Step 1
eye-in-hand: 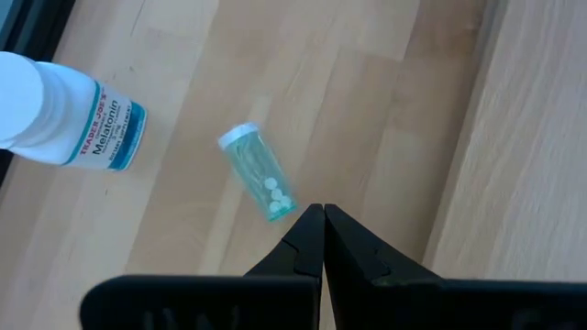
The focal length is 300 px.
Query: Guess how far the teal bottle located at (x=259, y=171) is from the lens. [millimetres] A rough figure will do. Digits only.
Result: 199
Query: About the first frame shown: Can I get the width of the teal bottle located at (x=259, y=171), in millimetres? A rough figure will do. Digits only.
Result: 27
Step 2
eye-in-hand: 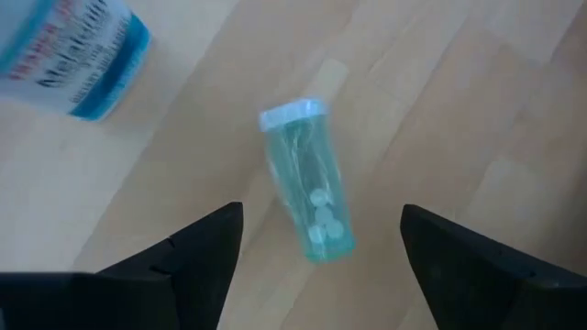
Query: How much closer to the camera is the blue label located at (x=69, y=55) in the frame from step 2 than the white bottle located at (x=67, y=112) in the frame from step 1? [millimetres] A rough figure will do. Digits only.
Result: 48
